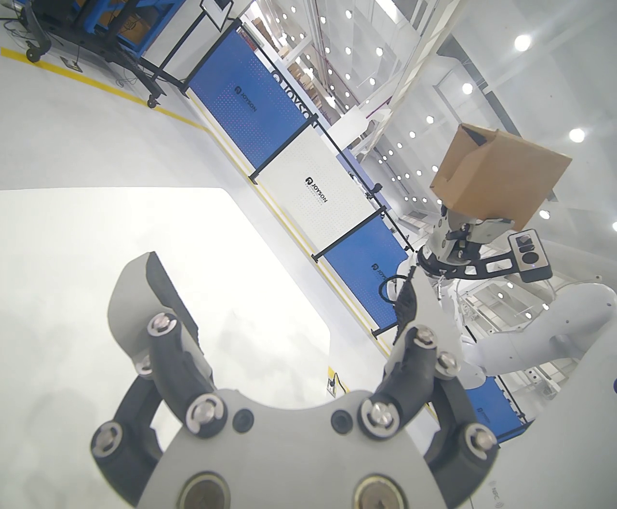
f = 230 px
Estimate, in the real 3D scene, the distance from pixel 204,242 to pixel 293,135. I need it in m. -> 2.89 m
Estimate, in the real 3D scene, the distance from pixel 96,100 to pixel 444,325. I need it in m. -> 2.25 m
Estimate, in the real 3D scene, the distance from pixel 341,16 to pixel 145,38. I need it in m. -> 4.49 m
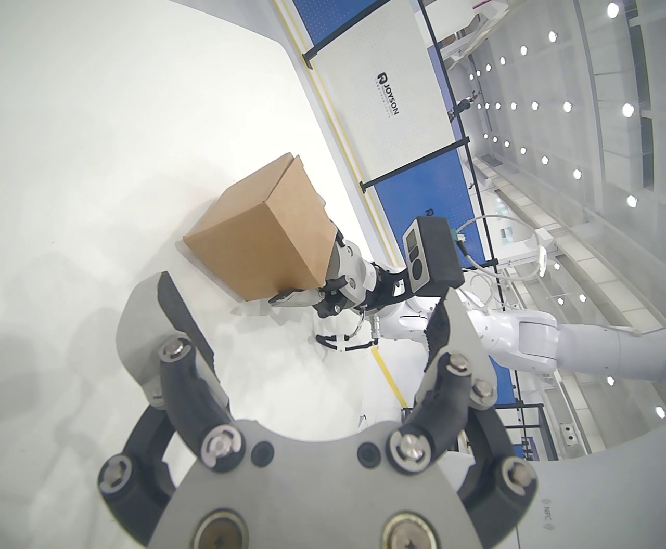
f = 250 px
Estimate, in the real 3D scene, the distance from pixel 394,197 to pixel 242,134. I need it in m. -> 2.94 m
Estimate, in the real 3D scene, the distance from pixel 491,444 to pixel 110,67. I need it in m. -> 0.32 m
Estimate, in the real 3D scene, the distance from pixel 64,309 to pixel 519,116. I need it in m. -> 7.74 m
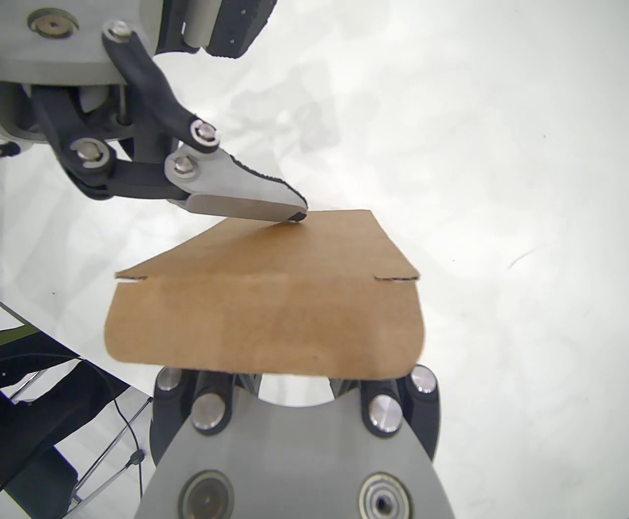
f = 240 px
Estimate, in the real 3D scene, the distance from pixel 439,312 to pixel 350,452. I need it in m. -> 0.19 m
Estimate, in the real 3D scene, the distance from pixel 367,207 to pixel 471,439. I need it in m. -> 0.25 m
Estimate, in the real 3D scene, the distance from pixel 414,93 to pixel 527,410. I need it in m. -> 0.31 m
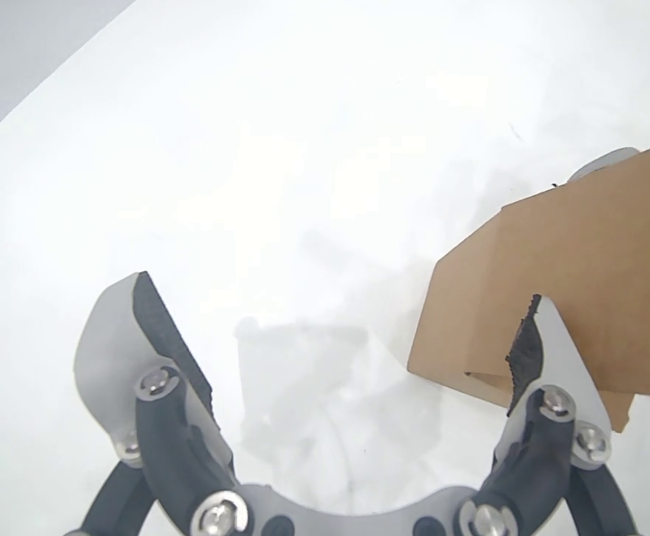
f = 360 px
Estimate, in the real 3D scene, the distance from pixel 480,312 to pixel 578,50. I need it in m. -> 0.31 m
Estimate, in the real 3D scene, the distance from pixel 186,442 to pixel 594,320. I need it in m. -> 0.11 m
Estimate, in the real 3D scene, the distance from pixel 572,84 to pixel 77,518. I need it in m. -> 0.48 m
